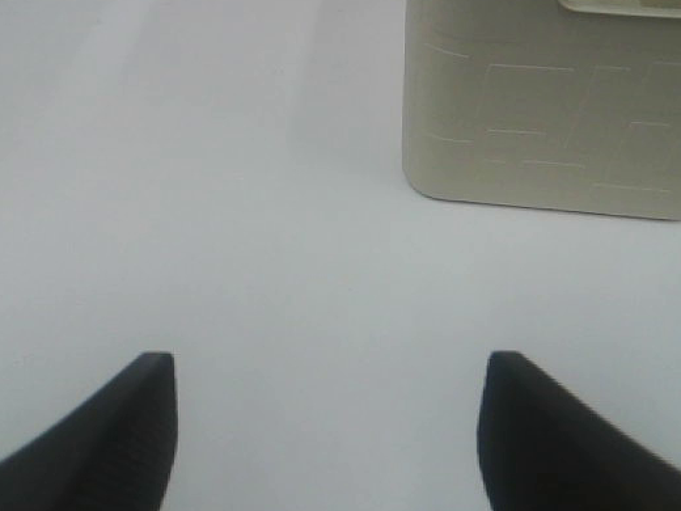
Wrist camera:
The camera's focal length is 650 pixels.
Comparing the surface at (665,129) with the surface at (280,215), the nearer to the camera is the surface at (665,129).
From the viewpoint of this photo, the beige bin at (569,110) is 39.2 centimetres away.
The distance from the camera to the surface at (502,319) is 42.7 centimetres.
